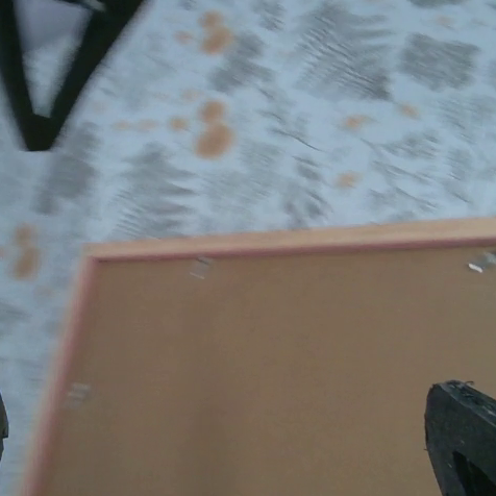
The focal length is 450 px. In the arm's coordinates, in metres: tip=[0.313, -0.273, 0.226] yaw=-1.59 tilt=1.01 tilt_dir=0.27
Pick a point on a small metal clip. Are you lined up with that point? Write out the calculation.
Small metal clip: at (495, 257)
Going straight down, the gripper lands at: (364, 467)
Offset right in the image: about 0.102 m
Offset up in the image: about 0.119 m
Image right, in the arm's axes = (cos(yaw), sin(yaw)) = (cos(-1.59), sin(-1.59)) = (-0.019, -1.000)
Image up, in the arm's axes = (-sin(yaw), cos(yaw)) = (1.000, -0.019)
Move = offset right * image right + offset up * image up = 0.102 * (-0.019, -1.000) + 0.119 * (1.000, -0.019) = (0.117, -0.104) m
Goal = tip + move = (0.313, -0.273) + (0.117, -0.104) = (0.430, -0.377) m
Length of the move = sqrt(0.117^2 + (-0.104)^2) = 0.157 m
Lined up (within 0.02 m)? 0.157 >= 0.02, so no
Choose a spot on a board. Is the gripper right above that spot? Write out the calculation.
Board: at (252, 360)
Going straight down, the gripper lands at: (364, 467)
Offset right in the image: about -0.066 m
Offset up in the image: about 0.074 m
Image right, in the arm's axes = (cos(yaw), sin(yaw)) = (cos(-1.59), sin(-1.59)) = (-0.019, -1.000)
Image up, in the arm's axes = (-sin(yaw), cos(yaw)) = (1.000, -0.019)
Move = offset right * image right + offset up * image up = -0.066 * (-0.019, -1.000) + 0.074 * (1.000, -0.019) = (0.075, 0.065) m
Goal = tip + move = (0.313, -0.273) + (0.075, 0.065) = (0.388, -0.208) m
Length of the move = sqrt(0.075^2 + 0.065^2) = 0.099 m
Lined up (within 0.02 m)? 0.099 >= 0.02, so no
